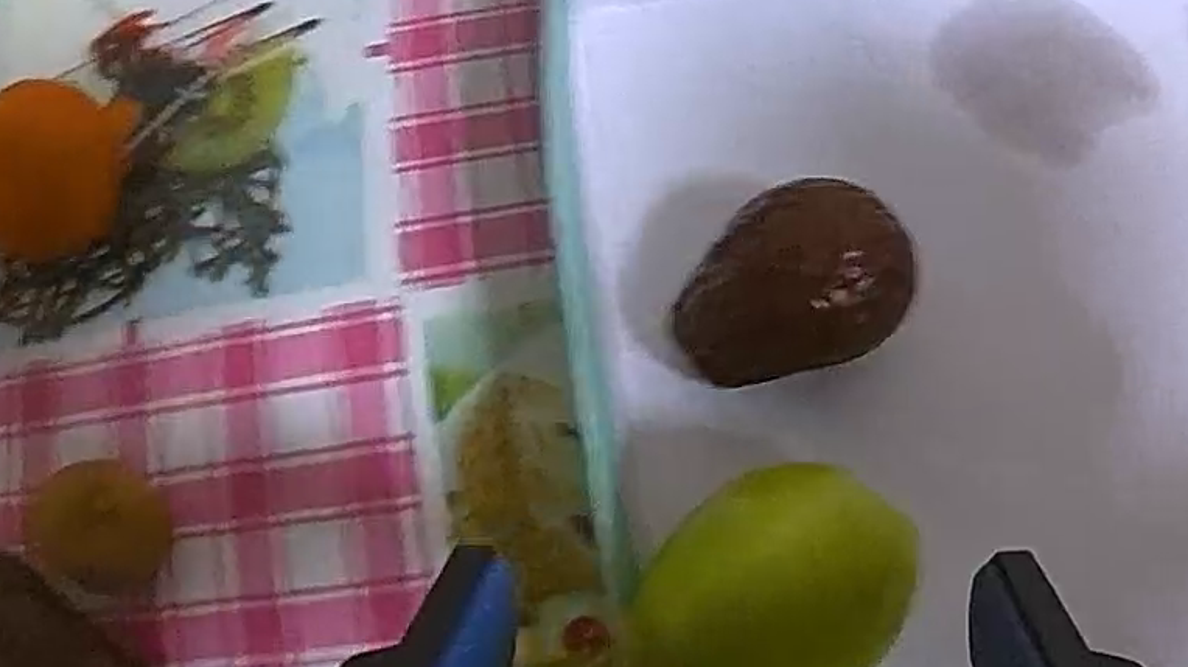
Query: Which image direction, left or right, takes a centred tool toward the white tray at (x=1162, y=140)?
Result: right
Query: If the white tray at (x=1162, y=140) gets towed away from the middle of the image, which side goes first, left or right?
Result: right
